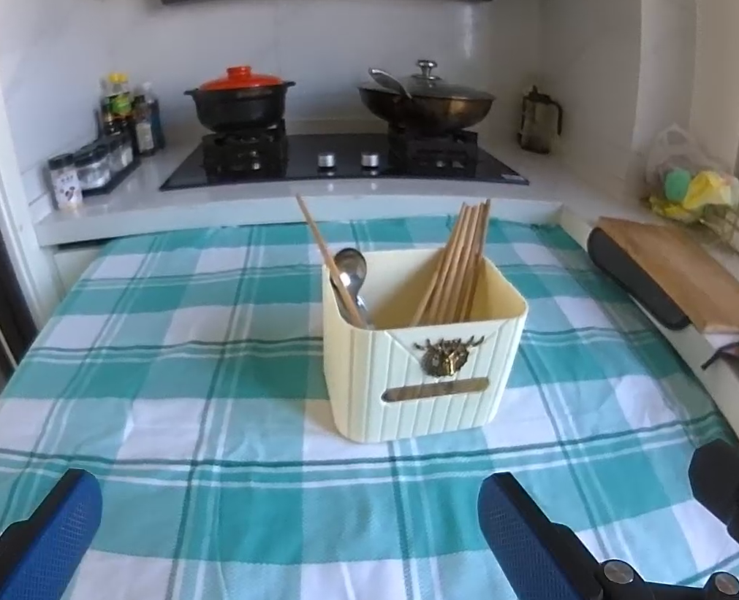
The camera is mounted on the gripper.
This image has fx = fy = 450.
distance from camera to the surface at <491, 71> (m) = 1.203
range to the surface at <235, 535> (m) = 0.298
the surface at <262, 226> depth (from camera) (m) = 0.767
